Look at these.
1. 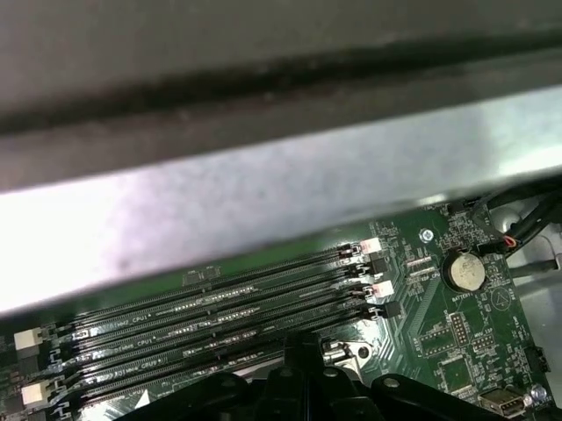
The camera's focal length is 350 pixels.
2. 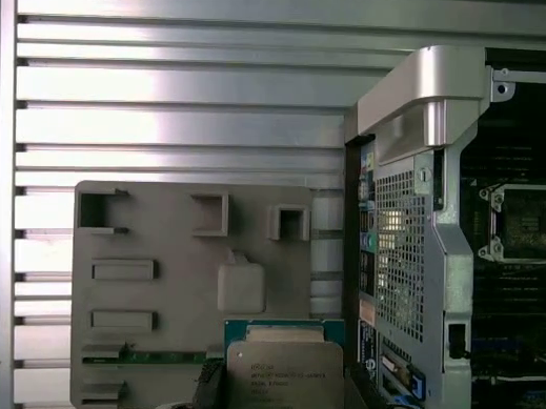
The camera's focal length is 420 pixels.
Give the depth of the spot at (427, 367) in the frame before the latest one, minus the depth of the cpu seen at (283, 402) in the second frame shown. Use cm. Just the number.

3

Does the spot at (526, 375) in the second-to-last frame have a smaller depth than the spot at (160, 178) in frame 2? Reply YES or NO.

YES

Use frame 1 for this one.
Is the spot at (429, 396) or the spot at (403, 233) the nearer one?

spot at (429, 396)

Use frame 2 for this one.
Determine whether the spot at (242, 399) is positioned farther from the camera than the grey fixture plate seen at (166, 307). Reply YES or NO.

NO

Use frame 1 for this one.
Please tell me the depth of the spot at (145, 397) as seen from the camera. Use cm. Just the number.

15

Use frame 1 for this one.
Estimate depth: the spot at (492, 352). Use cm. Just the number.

18

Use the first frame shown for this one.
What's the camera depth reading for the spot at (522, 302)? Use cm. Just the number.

21

